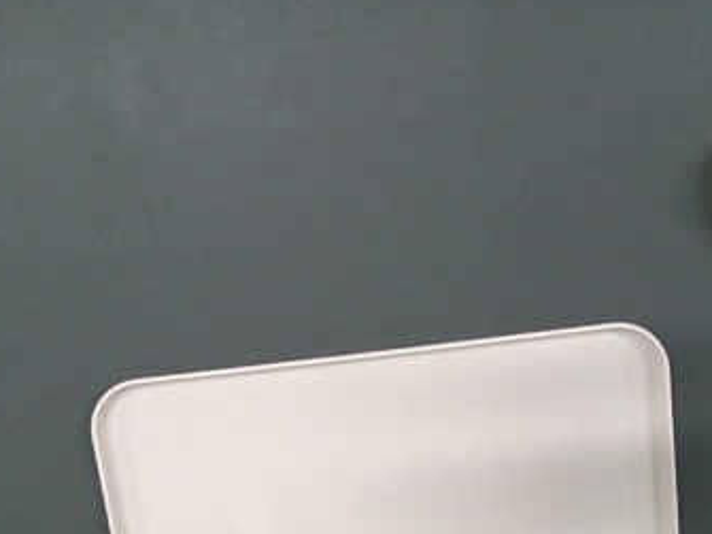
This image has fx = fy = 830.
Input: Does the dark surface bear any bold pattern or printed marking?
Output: No, the dark surface appears plain, with no bold pattern or printed marking.
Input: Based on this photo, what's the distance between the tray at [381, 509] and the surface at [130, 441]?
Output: about 17.3 centimetres
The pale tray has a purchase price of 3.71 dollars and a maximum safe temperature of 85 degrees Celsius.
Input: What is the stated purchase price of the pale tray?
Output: 3.71 dollars
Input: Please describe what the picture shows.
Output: The picture shows part of a pale, shallow item with rounded corners and a raised rim, lying on a plain dark grey-green surface, with a blurry dark shape at the right edge.
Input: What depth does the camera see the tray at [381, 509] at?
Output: about 54.4 centimetres
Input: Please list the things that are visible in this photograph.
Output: A pale tray, a dark grey-green surface, and a blurry dark shape at the right edge.
